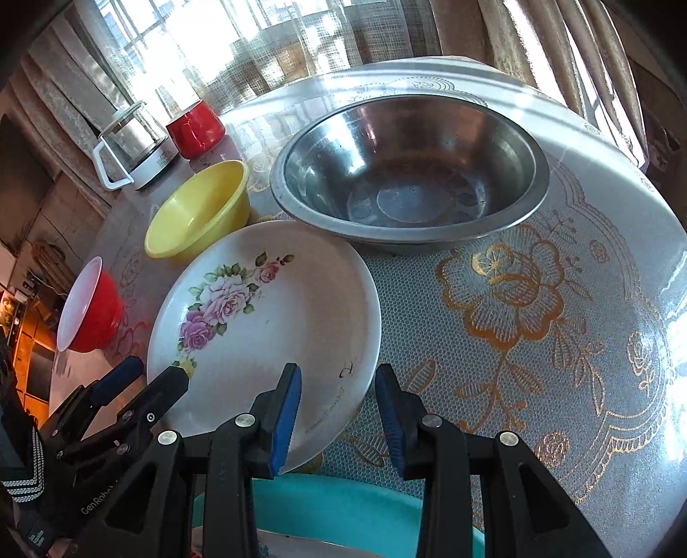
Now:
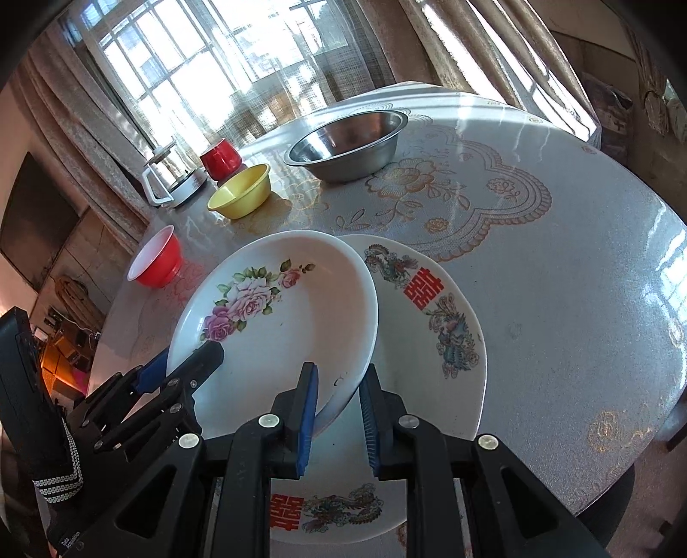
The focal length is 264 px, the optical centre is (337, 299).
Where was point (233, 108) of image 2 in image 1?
[233, 58]
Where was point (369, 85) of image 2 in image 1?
[407, 50]
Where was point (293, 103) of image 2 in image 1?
[308, 57]
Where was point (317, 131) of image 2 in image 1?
[346, 113]
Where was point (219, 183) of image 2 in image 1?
[192, 163]
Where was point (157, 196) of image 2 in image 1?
[112, 178]
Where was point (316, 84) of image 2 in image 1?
[340, 39]
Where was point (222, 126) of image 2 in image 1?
[216, 79]
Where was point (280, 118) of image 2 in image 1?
[289, 74]
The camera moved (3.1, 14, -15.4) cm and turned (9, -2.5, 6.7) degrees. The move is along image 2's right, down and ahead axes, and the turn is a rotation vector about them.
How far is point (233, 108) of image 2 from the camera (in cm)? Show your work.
Match in image 1: (233, 58)
Lens distortion: too large to triangulate
Depth by eye ≈ 81.8 cm
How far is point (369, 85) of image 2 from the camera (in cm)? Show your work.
Match in image 1: (407, 50)
Lens distortion: too large to triangulate
Depth by eye ≈ 80.4 cm
